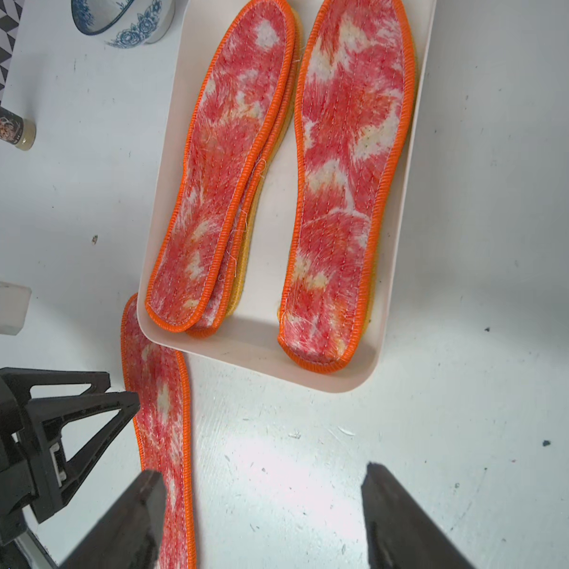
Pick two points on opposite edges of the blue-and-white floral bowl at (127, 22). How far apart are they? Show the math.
Real size ≈ 9.3 cm
Edges: (75, 24), (170, 24)
Size in the image = 170 - 75 = 95 px
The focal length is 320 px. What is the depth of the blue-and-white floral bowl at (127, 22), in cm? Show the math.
Depth = focal length * real size / size in the image = 320 * 9.3 / 95 = 31.3 cm
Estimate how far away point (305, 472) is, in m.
0.220
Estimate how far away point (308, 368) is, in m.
0.210
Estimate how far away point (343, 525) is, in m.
0.204
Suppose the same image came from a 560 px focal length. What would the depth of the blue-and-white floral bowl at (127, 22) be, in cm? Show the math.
Depth = focal length * real size / size in the image = 560 * 9.3 / 95 = 54.8 cm
